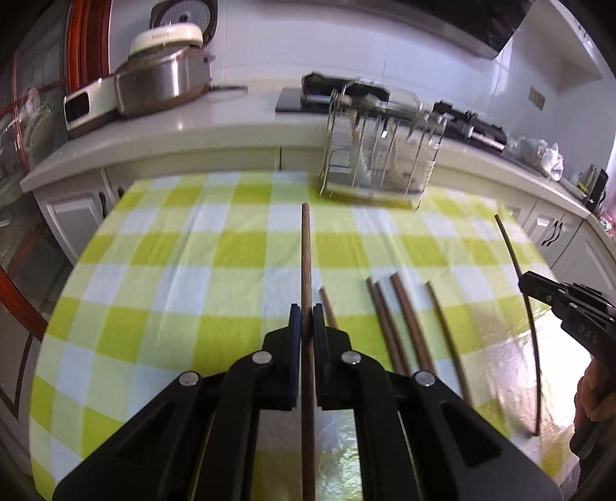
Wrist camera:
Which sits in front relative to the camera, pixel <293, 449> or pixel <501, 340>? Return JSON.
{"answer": "pixel <293, 449>"}
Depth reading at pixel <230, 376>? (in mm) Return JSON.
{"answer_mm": 69}
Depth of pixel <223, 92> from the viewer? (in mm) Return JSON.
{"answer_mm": 623}
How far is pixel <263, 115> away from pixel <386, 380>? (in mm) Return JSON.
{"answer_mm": 411}
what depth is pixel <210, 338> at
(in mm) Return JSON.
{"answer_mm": 183}
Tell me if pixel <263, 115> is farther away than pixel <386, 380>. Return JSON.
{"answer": true}
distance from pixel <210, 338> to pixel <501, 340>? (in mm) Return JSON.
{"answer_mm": 305}
